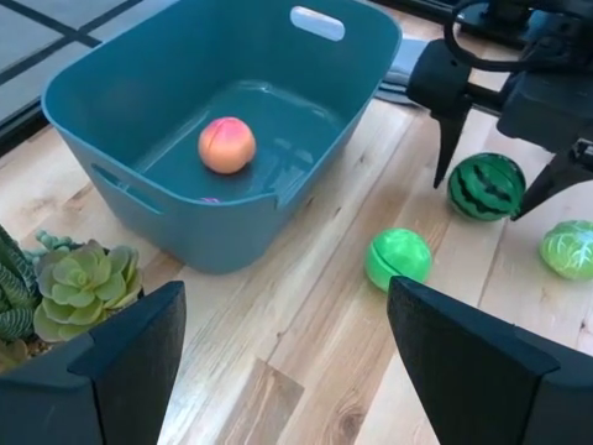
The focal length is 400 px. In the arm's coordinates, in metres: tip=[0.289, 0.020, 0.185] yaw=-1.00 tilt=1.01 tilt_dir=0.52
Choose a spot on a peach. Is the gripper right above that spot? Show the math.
Peach: at (225, 144)
Going straight down, the gripper lands at: (237, 436)
Gap right in the picture ≈ -0.019 m
Gap up in the picture ≈ 0.231 m
Picture right, in the arm's axes = (cos(yaw), sin(yaw)) = (cos(-1.00), sin(-1.00)) = (0.540, -0.841)
Picture up, in the arm's axes = (-sin(yaw), cos(yaw)) = (0.841, 0.540)
Move = gap right × picture right + gap up × picture up = -0.019 × (0.540, -0.841) + 0.231 × (0.841, 0.540) = (0.184, 0.141) m
New position = tip + move = (0.289, 0.020) + (0.184, 0.141) = (0.473, 0.161) m
Length of the move = √(0.184² + 0.141²) = 0.232 m
Lined up (within 0.02 m)? 0.232 ≥ 0.02, so no
